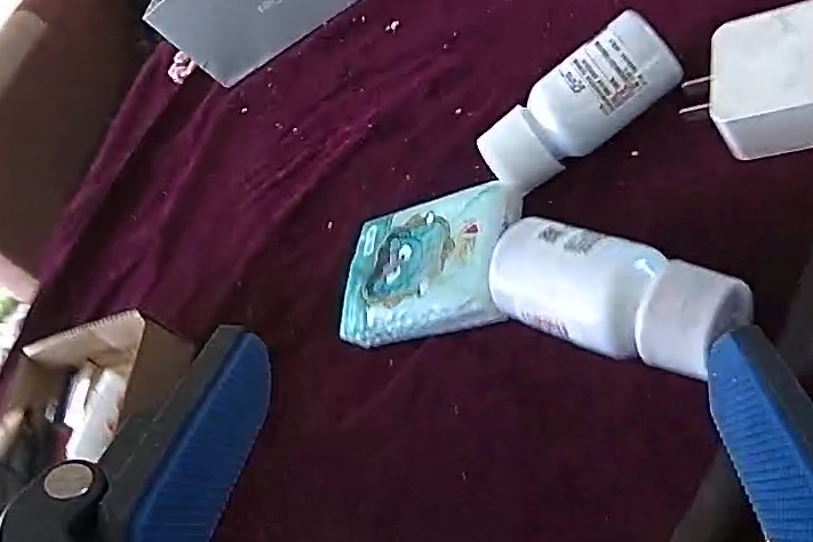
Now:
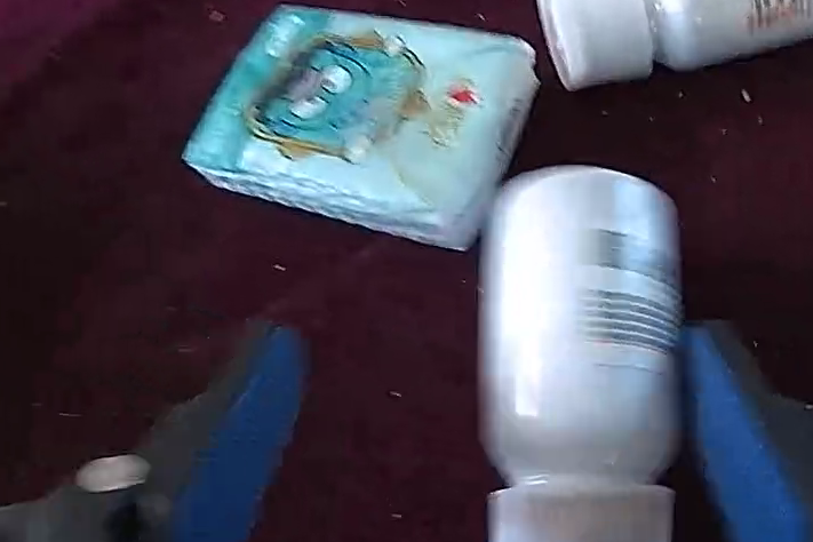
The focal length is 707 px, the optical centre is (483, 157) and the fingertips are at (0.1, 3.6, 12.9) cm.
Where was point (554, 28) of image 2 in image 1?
[496, 168]
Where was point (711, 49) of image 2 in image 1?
[592, 137]
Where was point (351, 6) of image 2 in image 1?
[403, 194]
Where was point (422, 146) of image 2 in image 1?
[457, 268]
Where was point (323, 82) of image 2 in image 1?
[398, 258]
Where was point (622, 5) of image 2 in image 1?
[520, 137]
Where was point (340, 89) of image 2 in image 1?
[407, 257]
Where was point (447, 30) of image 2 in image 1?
[457, 193]
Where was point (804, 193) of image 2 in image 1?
[675, 205]
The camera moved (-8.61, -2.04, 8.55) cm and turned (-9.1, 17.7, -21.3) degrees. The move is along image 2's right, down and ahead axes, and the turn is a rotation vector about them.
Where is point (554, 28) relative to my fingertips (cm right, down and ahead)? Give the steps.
In image 1: (496, 168)
Lens distortion: small
With the camera's turn undone = (496, 168) rotated by (9.1, -17.7, 21.3) degrees = (292, 17)
Parallax in x = 292 - 554 = -262 px
Pixels from centre = 292 - 483 = -191 px
Depth = (focal length * move right - pixels from centre * move ahead) / parallax = (707 * (-8.61) - (-191) * 8.55) / (-262) = (-6087.27 - (-1633.05)) / (-262) = -4454.22 / (-262) = 17.0 cm
Right of the camera = (x - centre x) * depth / focal length = (554 - 483) * 17.0 / 707 = 1.7 cm
Down from the camera = (y - centre y) * depth / focal length = (28 - 157) * 17.0 / 707 = -3.1 cm
From the fingertips = (right, down, depth) - fingertips = (1.7, -3.1, 17.0) - (0.1, 3.6, 12.9) = (1.6, -6.7, 4.1) cm
Between the fingers? no
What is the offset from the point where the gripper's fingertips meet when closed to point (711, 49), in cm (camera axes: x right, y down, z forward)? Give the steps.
In image 1: (592, 137)
Lens distortion: small
With the camera's turn undone = (592, 137) rotated by (9.1, -17.7, 21.3) degrees = (397, 26)
Parallax in x = 397 - 711 = -314 px
Pixels from centre = 397 - 483 = -86 px
Depth = (focal length * move right - pixels from centre * move ahead) / parallax = (707 * (-8.61) - (-86) * 8.55) / (-314) = (-6087.27 - (-735.3)) / (-314) = -5351.97 / (-314) = 17.0 cm
Right of the camera: about 5.8 cm
Down from the camera: about -2.7 cm
From the fingertips = (right, down, depth) - fingertips = (5.8, -2.7, 17.0) - (0.1, 3.6, 12.9) = (5.7, -6.3, 4.1) cm
Between the fingers? no
